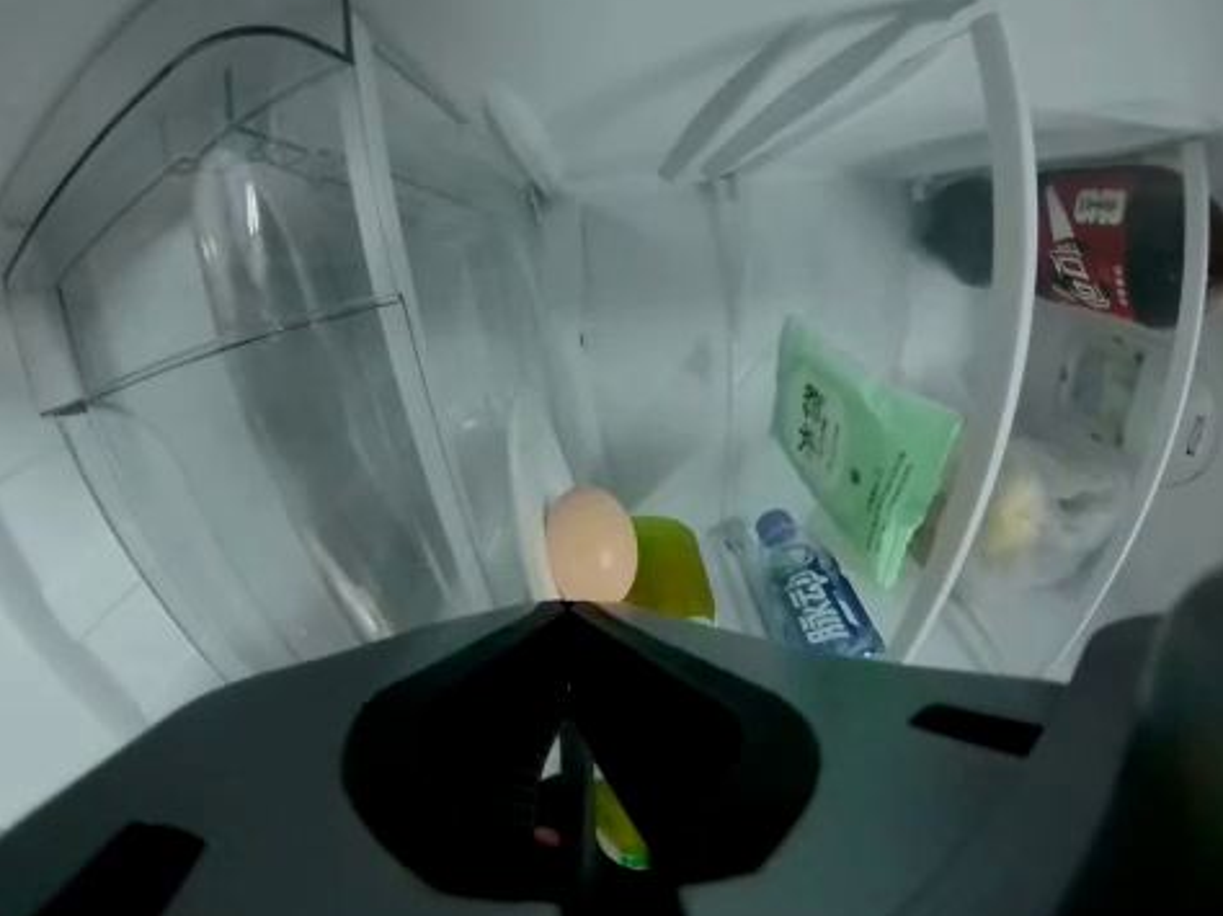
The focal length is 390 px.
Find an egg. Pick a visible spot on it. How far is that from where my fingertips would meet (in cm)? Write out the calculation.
Where the fingertips would meet: at (596, 593), depth ≈ 11.0 cm
Egg: at (589, 530), depth ≈ 15.5 cm
Forward = object depth - fingertip depth = 15.5 - 11.0 = 4.5 cm
Right of the fingertips ≈ 0.0 cm
Down from the fingertips ≈ -0.6 cm
Total distance = √(forward² + right² + down²) = √(4.5² + 0.0² + (-0.6)²) = 4.5 cm
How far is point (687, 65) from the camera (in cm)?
11.1
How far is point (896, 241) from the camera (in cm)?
29.4
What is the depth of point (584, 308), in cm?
34.5
